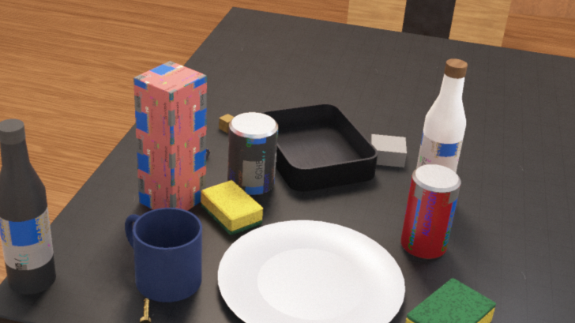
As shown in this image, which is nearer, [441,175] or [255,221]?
[441,175]

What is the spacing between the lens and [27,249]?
3.189ft

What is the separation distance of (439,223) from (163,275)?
37.8 cm

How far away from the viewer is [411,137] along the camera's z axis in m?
1.408

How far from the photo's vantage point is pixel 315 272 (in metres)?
1.075

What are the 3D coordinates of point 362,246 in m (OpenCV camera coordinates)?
(0.106, 0.120, 1.116)

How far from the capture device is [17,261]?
38.58 inches

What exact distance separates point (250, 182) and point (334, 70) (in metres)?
0.489

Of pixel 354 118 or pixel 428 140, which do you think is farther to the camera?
pixel 354 118

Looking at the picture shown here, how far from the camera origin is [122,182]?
48.50 inches

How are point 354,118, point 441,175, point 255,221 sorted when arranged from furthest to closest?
point 354,118
point 255,221
point 441,175

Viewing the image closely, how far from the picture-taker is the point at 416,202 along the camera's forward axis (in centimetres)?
107.7

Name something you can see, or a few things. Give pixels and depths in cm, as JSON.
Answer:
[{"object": "sponge", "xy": [449, 318], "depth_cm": 97.5}, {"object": "bolt", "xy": [145, 318], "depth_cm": 96.6}, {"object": "can", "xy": [253, 152], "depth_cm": 117.8}]

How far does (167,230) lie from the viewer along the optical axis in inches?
41.56

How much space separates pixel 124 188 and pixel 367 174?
1.258 ft

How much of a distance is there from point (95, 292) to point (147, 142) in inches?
8.85

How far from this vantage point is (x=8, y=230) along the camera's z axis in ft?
3.140

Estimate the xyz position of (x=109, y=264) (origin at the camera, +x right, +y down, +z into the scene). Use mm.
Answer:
(-240, 138, 1068)
